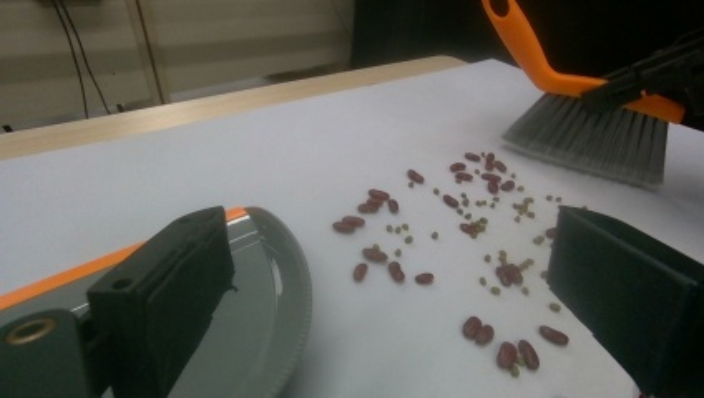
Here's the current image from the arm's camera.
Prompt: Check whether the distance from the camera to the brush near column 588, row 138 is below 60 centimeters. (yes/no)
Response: Yes

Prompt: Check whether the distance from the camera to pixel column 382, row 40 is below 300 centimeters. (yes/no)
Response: Yes

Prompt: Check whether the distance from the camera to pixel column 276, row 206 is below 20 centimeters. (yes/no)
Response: No

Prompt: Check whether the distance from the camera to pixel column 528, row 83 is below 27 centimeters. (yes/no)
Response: No

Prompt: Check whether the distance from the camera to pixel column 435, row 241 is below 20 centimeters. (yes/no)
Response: No

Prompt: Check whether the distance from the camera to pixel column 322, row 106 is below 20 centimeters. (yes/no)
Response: No

